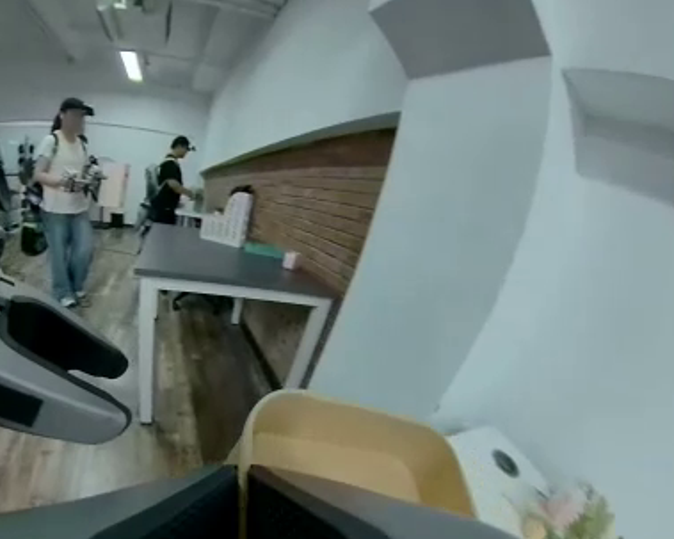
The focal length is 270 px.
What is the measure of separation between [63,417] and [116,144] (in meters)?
6.02

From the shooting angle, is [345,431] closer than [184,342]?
Yes

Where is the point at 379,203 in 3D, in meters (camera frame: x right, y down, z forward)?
(0.123, -0.185, 0.806)

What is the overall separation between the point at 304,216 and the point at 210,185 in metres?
3.40

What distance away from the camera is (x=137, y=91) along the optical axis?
3814 millimetres

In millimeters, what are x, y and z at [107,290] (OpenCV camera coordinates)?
(-2070, 103, 1884)

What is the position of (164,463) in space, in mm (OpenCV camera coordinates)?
(-637, 760, 724)

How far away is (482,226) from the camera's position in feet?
1.81

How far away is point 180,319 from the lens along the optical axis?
6.212ft

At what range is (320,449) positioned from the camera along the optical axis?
136 mm

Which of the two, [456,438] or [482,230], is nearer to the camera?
[456,438]

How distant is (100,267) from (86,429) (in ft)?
11.02

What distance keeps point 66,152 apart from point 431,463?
2.39 meters

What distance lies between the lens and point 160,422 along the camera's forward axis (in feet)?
2.97

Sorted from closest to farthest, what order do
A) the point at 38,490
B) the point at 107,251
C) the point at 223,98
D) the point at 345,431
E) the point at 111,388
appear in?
1. the point at 345,431
2. the point at 38,490
3. the point at 111,388
4. the point at 107,251
5. the point at 223,98

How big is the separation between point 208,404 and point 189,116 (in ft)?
17.73

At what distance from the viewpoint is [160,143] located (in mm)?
4367

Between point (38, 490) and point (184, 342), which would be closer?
point (38, 490)

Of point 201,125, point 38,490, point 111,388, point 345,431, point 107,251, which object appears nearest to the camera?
point 345,431

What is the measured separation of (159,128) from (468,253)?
18.901ft

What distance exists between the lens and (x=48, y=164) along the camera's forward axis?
115.9 centimetres

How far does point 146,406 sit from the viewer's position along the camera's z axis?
844mm

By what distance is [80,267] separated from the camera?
1536 millimetres
